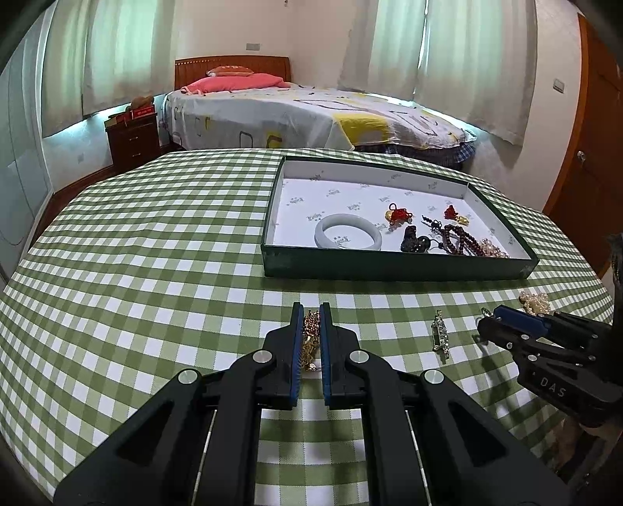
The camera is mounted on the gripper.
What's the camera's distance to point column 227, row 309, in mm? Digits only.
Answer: 172
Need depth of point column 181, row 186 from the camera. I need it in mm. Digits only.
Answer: 319
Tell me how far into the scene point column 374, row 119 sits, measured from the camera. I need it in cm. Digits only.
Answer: 59.4
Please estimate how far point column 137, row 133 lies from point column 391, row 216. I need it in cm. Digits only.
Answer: 206.8
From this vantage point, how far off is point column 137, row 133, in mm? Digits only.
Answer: 1374
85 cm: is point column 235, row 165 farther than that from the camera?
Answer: No.
